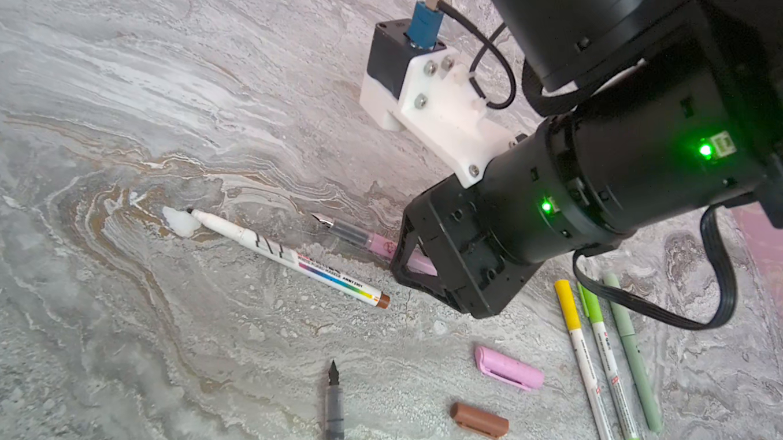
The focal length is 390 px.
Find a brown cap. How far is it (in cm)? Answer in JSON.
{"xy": [479, 421], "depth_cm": 26.3}
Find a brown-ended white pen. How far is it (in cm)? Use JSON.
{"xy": [289, 263], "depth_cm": 25.1}
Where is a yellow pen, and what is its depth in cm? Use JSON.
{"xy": [587, 370], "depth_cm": 32.8}
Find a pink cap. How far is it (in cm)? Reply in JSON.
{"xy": [509, 368], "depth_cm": 28.9}
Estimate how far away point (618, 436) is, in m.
0.331
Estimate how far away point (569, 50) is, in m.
0.131
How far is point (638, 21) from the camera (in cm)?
11.9
